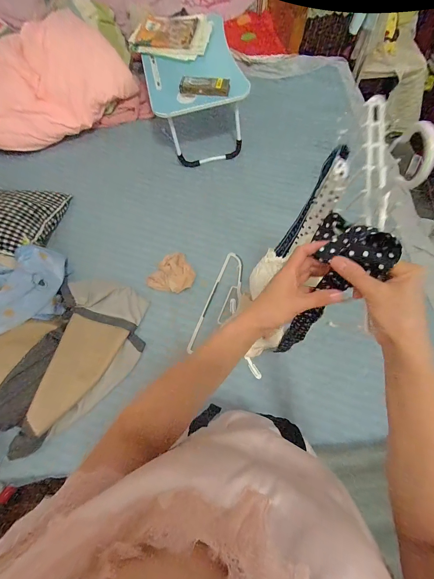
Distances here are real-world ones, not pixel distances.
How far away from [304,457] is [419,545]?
0.126m

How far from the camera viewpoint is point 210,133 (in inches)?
51.93

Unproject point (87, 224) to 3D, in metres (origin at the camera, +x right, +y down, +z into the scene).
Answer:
(-0.548, -0.278, 1.123)

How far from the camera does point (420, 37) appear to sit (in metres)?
1.649

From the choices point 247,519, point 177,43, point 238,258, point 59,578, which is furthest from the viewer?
point 177,43

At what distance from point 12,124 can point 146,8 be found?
1.098m

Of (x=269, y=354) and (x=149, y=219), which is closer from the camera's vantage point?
(x=269, y=354)

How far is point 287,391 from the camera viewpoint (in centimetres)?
83.4

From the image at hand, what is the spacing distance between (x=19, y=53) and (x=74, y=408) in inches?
60.85

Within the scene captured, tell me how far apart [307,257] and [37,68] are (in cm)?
157.7

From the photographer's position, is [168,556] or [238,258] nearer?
[168,556]

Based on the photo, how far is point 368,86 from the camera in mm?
1631

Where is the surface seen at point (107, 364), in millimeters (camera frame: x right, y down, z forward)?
(-360, 248, 872)

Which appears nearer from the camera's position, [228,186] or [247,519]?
[247,519]

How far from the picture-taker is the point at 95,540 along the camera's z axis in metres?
0.195

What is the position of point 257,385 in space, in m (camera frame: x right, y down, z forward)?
(0.128, 0.303, 0.834)

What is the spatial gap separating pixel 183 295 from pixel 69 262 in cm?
46.0

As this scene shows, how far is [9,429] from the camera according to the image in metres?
0.779

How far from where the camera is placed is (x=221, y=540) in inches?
8.18

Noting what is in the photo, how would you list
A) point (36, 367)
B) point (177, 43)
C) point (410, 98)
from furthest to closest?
point (410, 98) > point (177, 43) > point (36, 367)

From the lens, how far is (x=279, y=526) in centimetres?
22.5

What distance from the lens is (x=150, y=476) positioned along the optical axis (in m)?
0.244

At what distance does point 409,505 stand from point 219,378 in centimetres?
24.4
